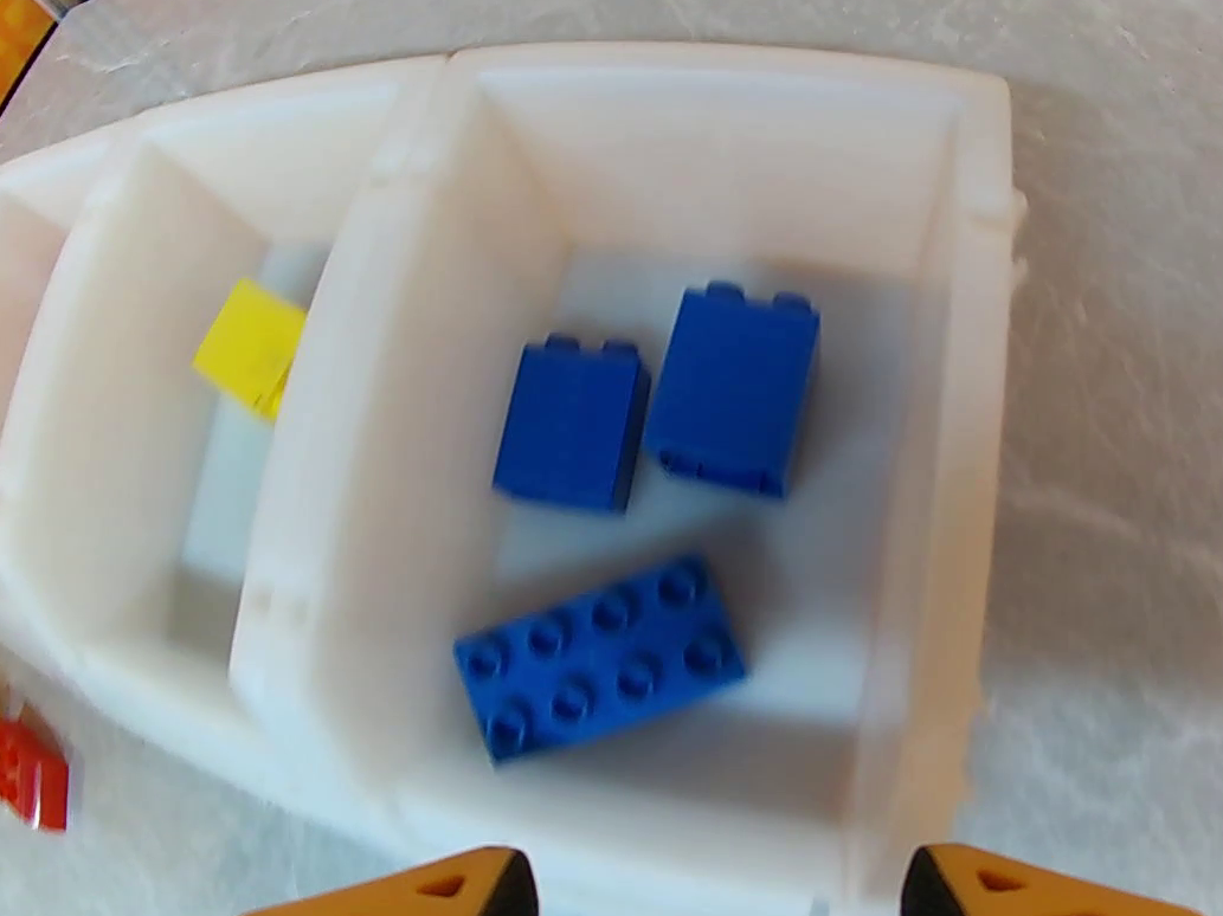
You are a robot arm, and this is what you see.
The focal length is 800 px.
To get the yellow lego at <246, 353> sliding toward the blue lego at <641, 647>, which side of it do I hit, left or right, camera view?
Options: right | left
left
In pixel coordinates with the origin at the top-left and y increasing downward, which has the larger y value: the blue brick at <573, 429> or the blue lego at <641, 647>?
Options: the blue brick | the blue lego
the blue lego
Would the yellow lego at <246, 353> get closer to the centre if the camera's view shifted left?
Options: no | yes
yes
